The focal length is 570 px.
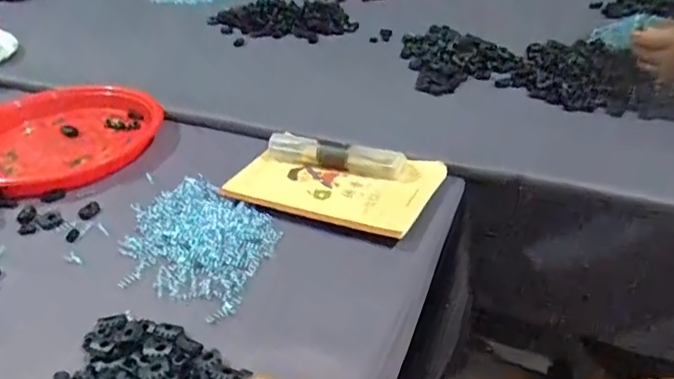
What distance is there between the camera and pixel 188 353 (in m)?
0.43

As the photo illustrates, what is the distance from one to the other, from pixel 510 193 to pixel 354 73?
501 mm

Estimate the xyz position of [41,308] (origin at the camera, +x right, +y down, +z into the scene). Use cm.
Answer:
(-25.8, 10.4, 49.9)

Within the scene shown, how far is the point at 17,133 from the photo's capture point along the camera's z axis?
30.58 inches

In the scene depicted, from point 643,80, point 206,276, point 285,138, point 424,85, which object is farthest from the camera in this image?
point 424,85

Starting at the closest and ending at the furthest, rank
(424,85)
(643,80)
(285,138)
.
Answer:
(285,138), (643,80), (424,85)

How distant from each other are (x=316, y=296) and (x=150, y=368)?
0.17 meters

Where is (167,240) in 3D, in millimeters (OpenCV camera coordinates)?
(-165, 49, 557)

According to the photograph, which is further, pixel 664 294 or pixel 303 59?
pixel 303 59

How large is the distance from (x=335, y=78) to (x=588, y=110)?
0.49 m

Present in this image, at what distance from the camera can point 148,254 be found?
1.793 feet

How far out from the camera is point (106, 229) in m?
0.59

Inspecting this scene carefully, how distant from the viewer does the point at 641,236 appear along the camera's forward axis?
59.6cm

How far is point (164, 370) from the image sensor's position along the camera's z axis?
409mm

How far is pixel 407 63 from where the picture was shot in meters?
0.94

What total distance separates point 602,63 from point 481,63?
171 mm

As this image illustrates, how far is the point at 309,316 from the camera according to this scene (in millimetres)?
514

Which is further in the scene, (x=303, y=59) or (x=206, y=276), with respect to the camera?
(x=303, y=59)

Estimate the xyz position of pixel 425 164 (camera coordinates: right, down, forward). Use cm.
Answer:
(10.0, -2.9, 64.0)

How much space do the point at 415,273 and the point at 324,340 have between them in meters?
0.10

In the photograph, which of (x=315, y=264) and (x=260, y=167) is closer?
(x=315, y=264)

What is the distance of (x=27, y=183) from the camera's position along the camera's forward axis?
0.65 meters

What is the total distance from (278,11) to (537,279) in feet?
2.34
